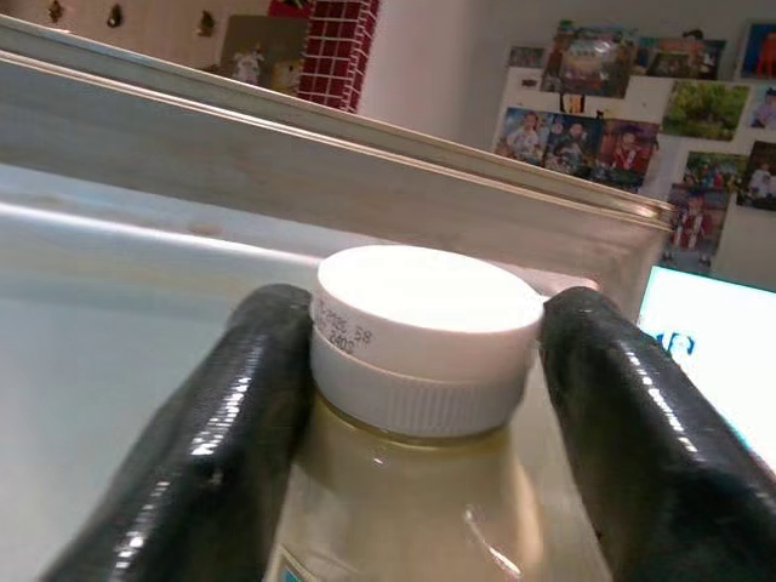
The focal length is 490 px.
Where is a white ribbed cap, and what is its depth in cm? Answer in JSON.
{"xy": [424, 336], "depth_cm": 6.7}
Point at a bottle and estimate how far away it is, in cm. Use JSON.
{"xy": [410, 488], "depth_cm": 7.4}
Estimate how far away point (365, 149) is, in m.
0.151
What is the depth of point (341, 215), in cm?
15.3
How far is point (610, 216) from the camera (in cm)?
18.6
